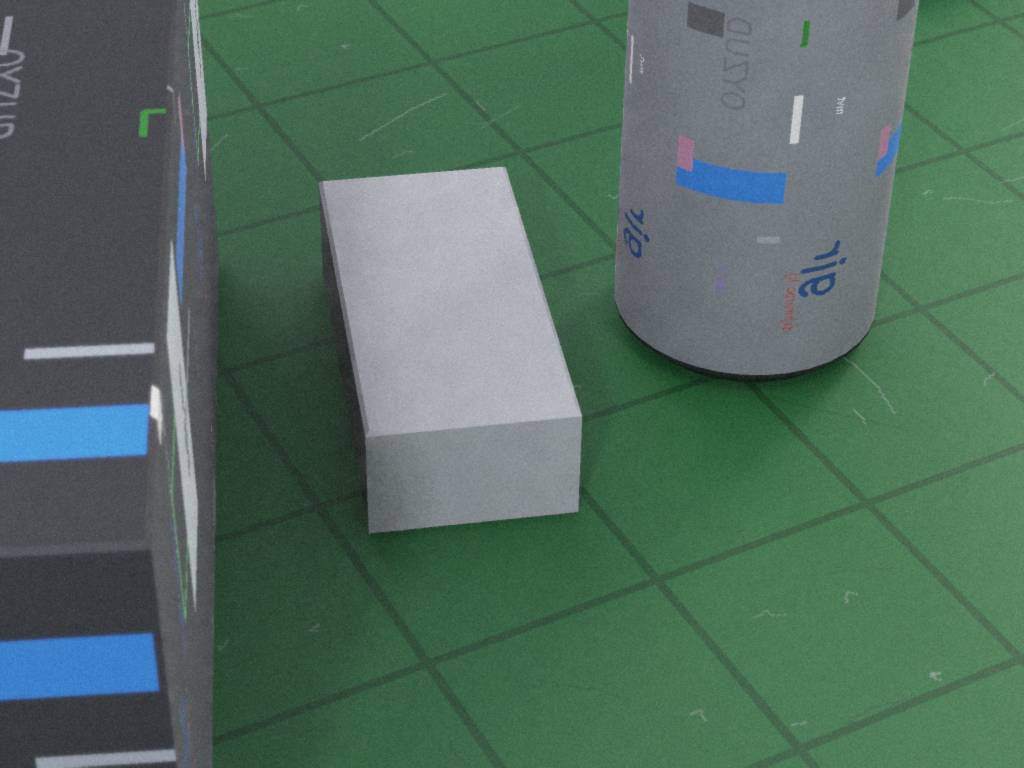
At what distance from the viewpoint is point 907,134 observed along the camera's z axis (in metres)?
0.513

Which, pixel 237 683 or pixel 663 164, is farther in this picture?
pixel 663 164

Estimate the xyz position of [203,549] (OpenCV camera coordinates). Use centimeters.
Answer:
(-5.0, 2.7, 36.3)

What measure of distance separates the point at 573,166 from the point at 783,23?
0.395ft

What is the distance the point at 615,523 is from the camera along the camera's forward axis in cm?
40.6

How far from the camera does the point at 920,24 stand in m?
0.554

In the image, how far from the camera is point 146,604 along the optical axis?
26.5cm

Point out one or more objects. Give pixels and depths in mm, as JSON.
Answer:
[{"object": "box", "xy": [447, 352], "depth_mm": 406}]

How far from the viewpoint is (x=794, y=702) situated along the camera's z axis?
1.218 feet

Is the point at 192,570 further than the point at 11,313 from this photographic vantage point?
Yes

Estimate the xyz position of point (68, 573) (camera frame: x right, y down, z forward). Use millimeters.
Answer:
(-52, 22, 261)

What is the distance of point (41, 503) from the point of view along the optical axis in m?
0.265

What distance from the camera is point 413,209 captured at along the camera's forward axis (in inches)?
17.43

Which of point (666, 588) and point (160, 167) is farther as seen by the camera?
point (666, 588)

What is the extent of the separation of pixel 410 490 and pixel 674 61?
9.0 centimetres

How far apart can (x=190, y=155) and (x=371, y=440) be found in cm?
5.8

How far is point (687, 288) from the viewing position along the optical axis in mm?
425

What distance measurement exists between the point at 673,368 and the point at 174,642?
0.575 ft
